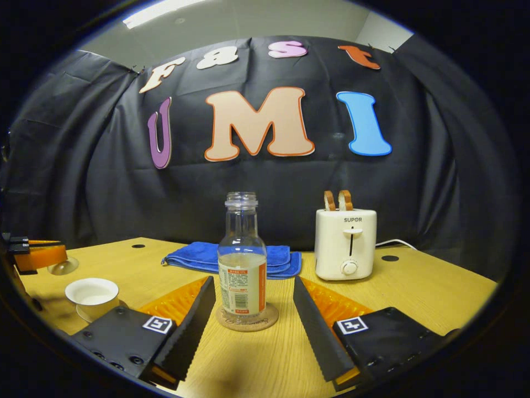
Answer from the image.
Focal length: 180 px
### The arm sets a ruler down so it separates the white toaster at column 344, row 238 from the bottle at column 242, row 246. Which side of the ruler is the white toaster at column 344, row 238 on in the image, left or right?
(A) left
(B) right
B

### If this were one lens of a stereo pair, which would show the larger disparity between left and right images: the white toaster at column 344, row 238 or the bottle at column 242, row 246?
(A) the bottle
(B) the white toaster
A

